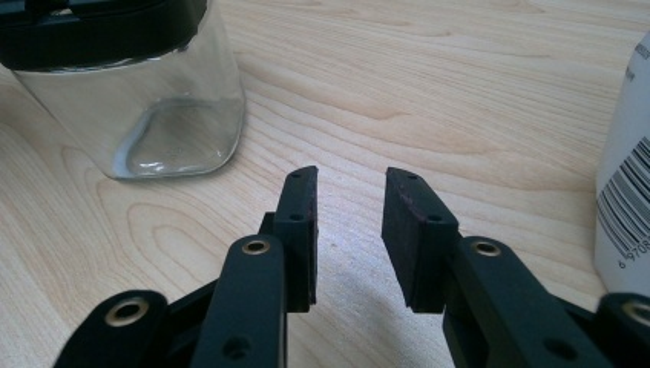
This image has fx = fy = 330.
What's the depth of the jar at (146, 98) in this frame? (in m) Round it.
0.14
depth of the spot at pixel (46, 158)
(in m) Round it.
0.19
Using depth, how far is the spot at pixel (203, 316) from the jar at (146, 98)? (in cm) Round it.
10
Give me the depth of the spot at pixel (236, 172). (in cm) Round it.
17
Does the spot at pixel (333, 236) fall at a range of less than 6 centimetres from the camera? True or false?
False
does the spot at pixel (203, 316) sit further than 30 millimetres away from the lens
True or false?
True
